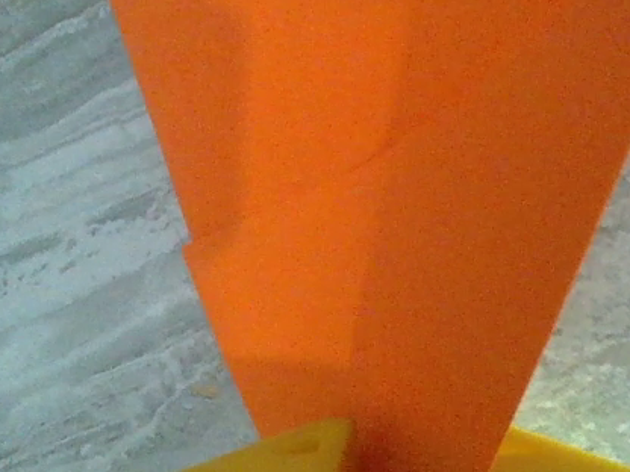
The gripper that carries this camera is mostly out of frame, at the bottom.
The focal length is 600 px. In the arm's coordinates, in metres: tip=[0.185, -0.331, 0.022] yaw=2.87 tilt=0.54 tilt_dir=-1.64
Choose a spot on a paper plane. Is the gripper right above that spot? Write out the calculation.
Paper plane: at (403, 136)
Spot straight below the gripper: (403, 451)
Error right in the image ≈ 0.000 m
Error up in the image ≈ 0.051 m
Image right, in the arm's axes = (cos(yaw), sin(yaw)) = (cos(2.87), sin(2.87)) = (-0.963, 0.268)
Image up, in the arm's axes = (-sin(yaw), cos(yaw)) = (-0.268, -0.963)
Move = error right × image right + error up × image up = 0.000 × (-0.963, 0.268) + 0.051 × (-0.268, -0.963) = (-0.014, -0.049) m
New position = tip + move = (0.185, -0.331) + (-0.014, -0.049) = (0.171, -0.380) m
Length of the move = √((-0.014)² + (-0.049)²) = 0.051 m
Lined up (within 0.02 m)? 0.051 ≥ 0.02, so no
